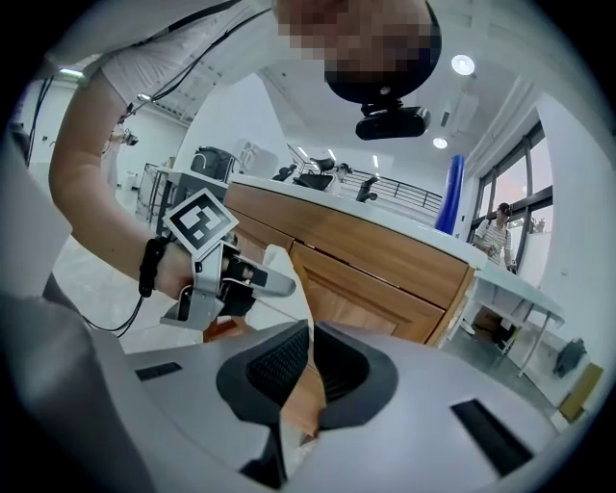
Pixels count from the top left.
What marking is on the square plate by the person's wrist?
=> It has a black and white blocky pattern, like a fiducial marker.
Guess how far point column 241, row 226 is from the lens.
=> The distance between the lens and point column 241, row 226 is 0.374 m.
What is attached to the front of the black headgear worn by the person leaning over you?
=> A black camera-like device
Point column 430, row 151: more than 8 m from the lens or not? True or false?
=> false
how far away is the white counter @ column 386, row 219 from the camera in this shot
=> The white counter @ column 386, row 219 is at a depth of 0.218 m.
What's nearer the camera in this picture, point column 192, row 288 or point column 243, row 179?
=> Weighing point column 192, row 288 against point column 243, row 179 for camera distance, the nearer is point column 192, row 288.
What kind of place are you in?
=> I'm in a bright indoor room with white walls, ceiling lights and large windows.
